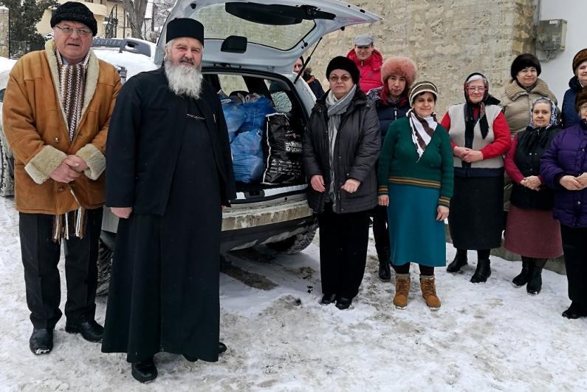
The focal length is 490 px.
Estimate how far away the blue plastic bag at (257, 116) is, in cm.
375.0
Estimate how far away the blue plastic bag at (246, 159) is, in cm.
356.4
